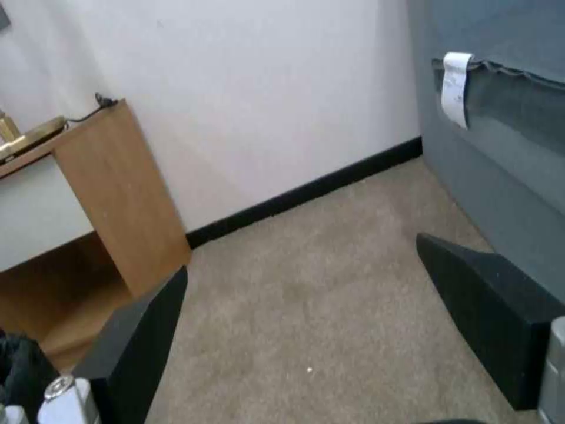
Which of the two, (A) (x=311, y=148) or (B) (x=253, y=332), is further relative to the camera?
(A) (x=311, y=148)

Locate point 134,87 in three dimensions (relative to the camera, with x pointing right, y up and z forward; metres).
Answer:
(-0.432, 0.263, 0.841)

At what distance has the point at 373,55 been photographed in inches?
31.46

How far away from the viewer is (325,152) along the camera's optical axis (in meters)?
0.902

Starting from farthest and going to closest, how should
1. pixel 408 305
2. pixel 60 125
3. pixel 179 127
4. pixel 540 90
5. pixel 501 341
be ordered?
pixel 179 127 → pixel 60 125 → pixel 408 305 → pixel 540 90 → pixel 501 341

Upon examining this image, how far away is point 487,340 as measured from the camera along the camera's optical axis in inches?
3.49

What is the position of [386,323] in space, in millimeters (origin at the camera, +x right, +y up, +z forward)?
(197, -165, 541)

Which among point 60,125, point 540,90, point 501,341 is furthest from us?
point 60,125

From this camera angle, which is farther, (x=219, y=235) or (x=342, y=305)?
(x=219, y=235)

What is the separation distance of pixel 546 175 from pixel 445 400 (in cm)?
26.5

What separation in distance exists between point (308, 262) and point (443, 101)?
40.6 cm

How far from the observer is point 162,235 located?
2.816ft

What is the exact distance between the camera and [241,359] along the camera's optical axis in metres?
0.611

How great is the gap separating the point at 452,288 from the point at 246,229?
891mm

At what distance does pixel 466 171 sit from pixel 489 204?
0.270ft

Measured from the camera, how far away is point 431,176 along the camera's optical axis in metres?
0.804

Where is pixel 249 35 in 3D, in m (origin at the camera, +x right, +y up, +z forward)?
(-0.090, 0.352, 0.787)

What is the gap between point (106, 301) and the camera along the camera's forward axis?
33.32 inches

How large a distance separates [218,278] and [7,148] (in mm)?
532

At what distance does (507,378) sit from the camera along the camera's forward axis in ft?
0.266

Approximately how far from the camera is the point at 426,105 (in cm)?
74.9

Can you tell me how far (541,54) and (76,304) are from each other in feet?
3.846

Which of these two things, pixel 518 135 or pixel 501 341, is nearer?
pixel 501 341
